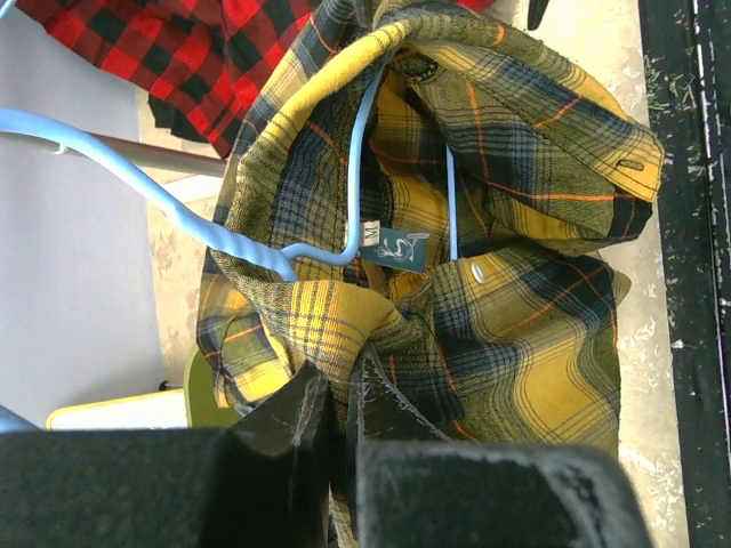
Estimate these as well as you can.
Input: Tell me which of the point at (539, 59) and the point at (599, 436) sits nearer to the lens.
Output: The point at (539, 59), by the look of it.
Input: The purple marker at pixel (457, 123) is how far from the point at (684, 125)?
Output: I don't see any purple marker in this image.
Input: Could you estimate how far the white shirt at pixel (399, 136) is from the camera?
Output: I can't see the white shirt here.
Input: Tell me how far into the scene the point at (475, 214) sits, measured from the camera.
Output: Depth: 0.253 m.
